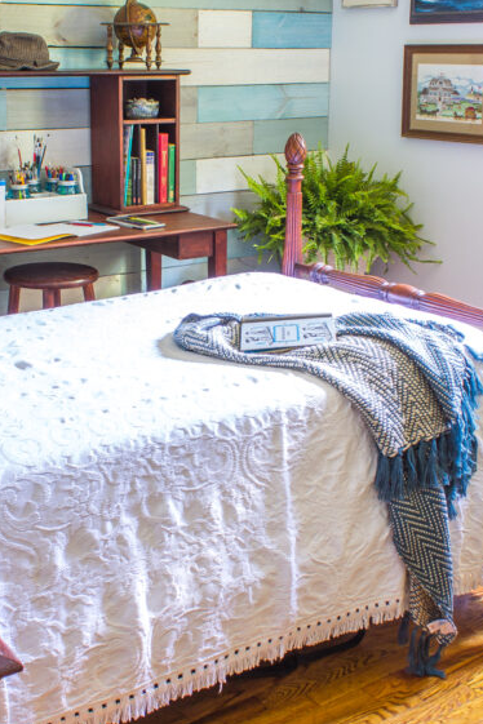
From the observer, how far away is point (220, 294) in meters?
2.88

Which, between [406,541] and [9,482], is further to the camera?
[406,541]

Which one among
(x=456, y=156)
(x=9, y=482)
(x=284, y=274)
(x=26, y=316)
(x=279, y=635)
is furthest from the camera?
(x=456, y=156)

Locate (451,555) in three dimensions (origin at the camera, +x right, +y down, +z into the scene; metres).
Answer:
(0.47, 0.43, 2.34)

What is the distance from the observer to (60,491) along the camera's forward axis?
1.83 m

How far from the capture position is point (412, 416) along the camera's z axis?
7.26ft

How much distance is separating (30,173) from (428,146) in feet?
5.30

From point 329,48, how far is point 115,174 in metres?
1.33

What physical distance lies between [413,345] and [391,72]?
2347mm

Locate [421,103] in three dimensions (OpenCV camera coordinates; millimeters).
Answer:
(730, -1049, 4163)

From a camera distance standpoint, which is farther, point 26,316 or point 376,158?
point 376,158

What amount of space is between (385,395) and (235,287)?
0.88 metres

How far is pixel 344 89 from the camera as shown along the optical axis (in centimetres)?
455

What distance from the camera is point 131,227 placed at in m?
3.67

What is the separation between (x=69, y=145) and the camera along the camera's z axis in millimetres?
3909

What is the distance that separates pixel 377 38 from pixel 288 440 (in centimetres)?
274

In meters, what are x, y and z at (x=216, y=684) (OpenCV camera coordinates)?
(-0.06, 0.71, 2.29)

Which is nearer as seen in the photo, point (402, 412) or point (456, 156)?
point (402, 412)

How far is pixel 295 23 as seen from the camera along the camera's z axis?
14.4ft

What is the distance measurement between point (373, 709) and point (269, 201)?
2424mm

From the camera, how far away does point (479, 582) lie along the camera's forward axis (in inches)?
100

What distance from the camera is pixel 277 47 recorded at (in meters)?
4.37

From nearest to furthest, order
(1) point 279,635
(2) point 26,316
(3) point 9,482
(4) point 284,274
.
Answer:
(3) point 9,482 → (1) point 279,635 → (2) point 26,316 → (4) point 284,274
